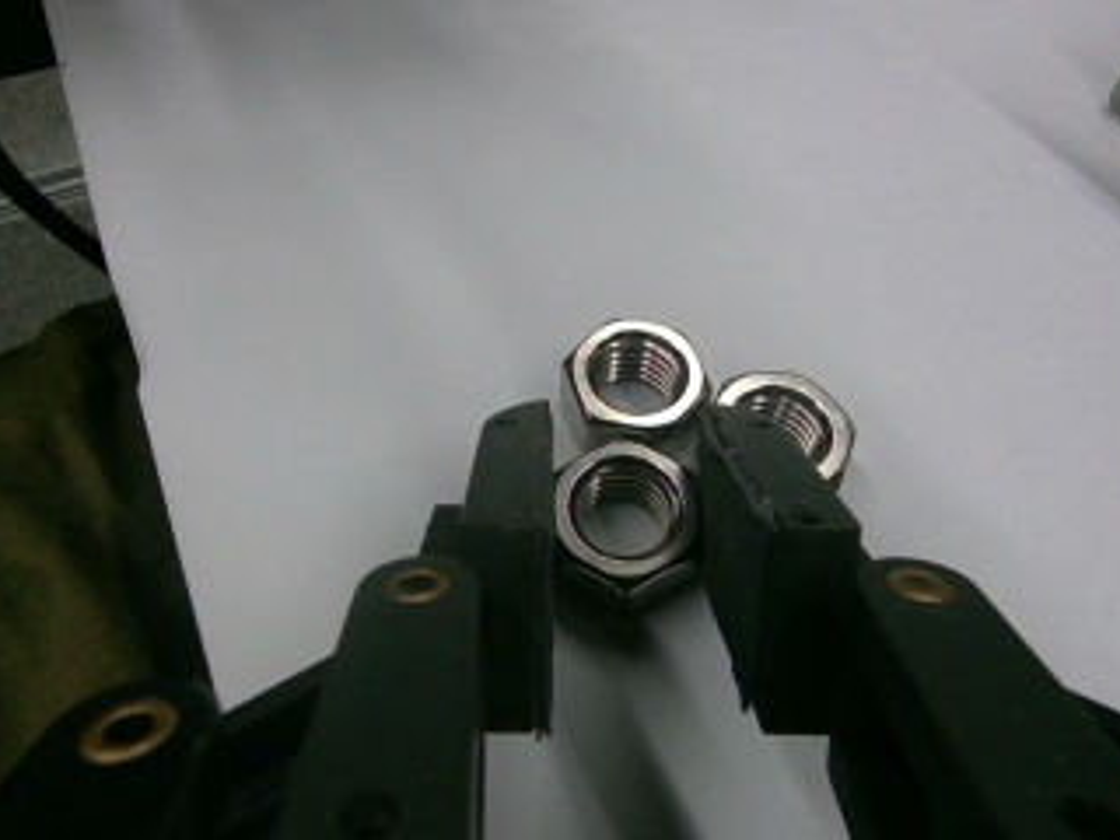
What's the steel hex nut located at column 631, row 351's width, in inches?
Something like 0.8 inches.
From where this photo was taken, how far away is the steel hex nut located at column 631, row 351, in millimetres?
It's about 109 millimetres away.
